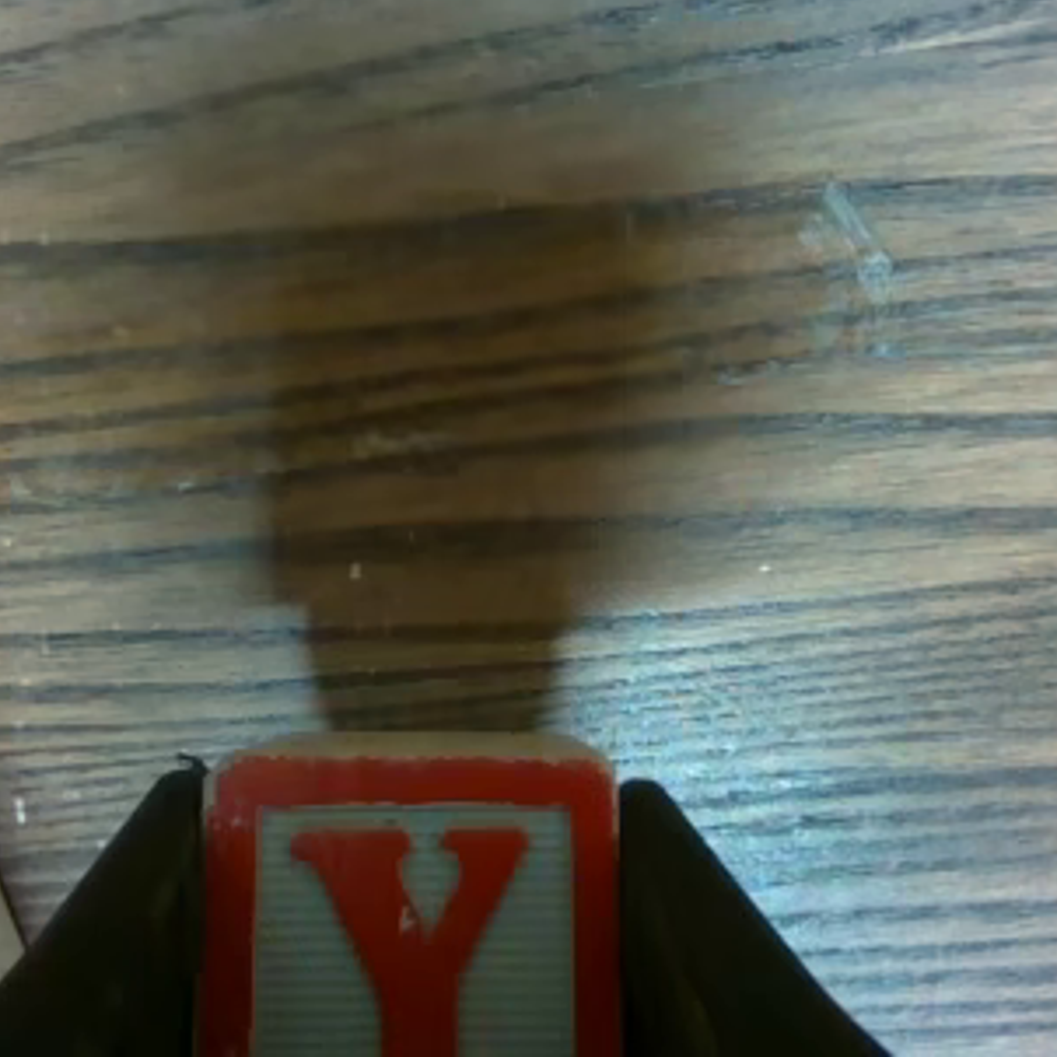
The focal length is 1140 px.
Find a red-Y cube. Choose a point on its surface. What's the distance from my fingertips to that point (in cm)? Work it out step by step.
Where the fingertips would meet: at (446, 838), depth ≈ 9.5 cm
Red-Y cube: at (407, 845), depth ≈ 8.2 cm
Forward = object depth - fingertip depth = 8.2 - 9.5 = -1.3 cm
Right of the fingertips ≈ -0.3 cm
Down from the fingertips ≈ -0.4 cm
Total distance = √(forward² + right² + down²) = √((-1.3)² + (-0.3)² + (-0.4)²) = 1.4 cm
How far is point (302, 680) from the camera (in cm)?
12.1
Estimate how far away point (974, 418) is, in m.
0.11
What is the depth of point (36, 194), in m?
0.11
